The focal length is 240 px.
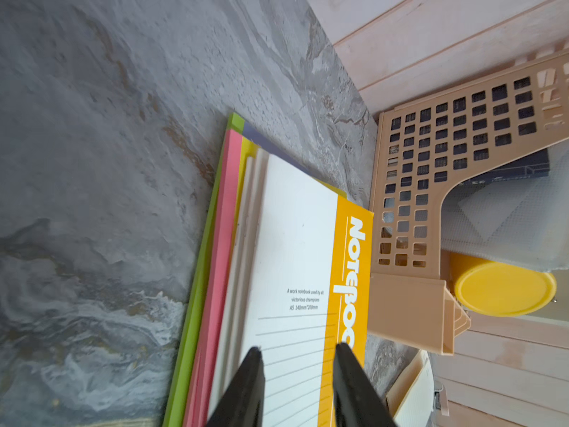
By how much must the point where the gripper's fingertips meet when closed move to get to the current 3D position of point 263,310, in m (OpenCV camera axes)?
(-0.017, -0.002, 0.038)

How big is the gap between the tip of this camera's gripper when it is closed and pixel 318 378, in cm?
8.9

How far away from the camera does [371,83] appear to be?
0.352 metres

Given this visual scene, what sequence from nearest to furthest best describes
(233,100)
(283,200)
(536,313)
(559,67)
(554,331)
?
(283,200)
(233,100)
(559,67)
(536,313)
(554,331)

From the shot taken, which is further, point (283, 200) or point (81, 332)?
point (283, 200)

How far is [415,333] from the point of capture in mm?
244

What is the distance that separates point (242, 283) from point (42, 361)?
0.081 metres

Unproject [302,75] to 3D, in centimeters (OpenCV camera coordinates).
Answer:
(1.9, -12.6, 23.7)

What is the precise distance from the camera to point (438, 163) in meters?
0.298

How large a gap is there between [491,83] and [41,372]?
456 mm

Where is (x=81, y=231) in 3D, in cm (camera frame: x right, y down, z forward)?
(-8.8, 0.7, 11.0)

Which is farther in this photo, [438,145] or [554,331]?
[554,331]

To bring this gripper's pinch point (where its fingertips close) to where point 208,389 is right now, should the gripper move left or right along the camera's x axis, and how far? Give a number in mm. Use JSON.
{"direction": "left", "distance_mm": 45}

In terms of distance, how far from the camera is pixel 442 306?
23.7 cm

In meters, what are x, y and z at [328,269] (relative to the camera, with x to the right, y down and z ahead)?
(0.034, 0.040, 0.178)

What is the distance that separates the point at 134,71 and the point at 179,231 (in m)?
0.080

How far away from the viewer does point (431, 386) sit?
17.85 inches

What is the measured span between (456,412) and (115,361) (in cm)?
87.3

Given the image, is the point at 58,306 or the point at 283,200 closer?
the point at 58,306

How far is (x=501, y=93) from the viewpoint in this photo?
0.914 feet

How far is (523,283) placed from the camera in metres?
0.247

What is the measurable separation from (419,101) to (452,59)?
0.059 metres

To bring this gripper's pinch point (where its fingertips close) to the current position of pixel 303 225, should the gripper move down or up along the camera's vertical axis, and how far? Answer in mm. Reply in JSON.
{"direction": "up", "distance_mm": 44}

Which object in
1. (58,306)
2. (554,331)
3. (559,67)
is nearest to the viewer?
(58,306)

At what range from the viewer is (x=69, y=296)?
105mm

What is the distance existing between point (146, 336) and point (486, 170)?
0.344 m

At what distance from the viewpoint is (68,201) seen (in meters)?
0.107
